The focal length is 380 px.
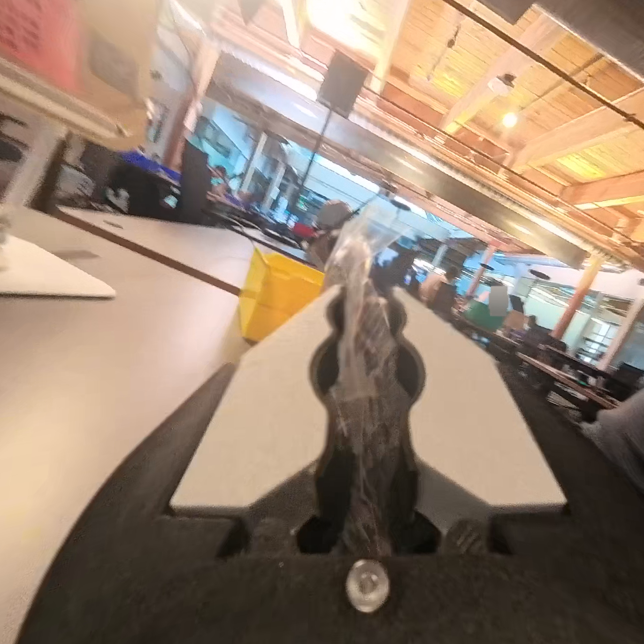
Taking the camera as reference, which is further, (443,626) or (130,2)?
(130,2)

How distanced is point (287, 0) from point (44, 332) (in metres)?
5.49

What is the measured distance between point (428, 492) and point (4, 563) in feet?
0.55

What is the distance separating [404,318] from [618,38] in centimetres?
311.7

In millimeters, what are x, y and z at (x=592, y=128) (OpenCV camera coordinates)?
(3135, -2224, 4001)

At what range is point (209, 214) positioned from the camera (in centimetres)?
232.5

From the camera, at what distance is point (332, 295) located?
0.406 ft

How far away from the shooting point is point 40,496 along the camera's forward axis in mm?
183

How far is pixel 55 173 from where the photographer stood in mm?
2756

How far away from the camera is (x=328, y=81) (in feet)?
8.06

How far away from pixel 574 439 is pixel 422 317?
5.2 cm

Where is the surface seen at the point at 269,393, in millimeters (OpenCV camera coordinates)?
(-11, 16, 88)

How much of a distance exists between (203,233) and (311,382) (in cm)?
130.1

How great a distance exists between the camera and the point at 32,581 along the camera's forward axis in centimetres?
14.9

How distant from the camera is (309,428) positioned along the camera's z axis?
78 mm

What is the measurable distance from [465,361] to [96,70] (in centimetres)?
50.3

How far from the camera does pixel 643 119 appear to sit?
11.160 ft

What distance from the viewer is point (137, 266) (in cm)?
62.4

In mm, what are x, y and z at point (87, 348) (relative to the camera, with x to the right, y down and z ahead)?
(-179, 22, 325)
